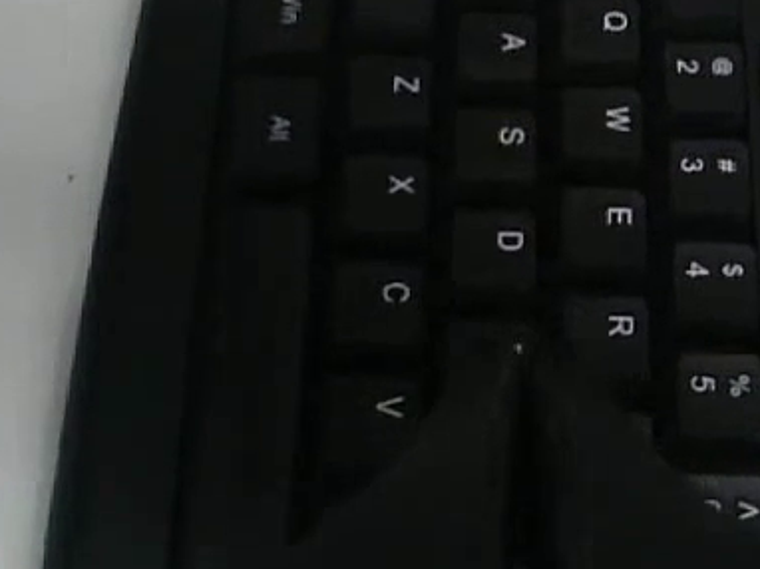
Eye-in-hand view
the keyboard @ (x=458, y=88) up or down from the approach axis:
up
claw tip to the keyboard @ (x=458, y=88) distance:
7.7 cm
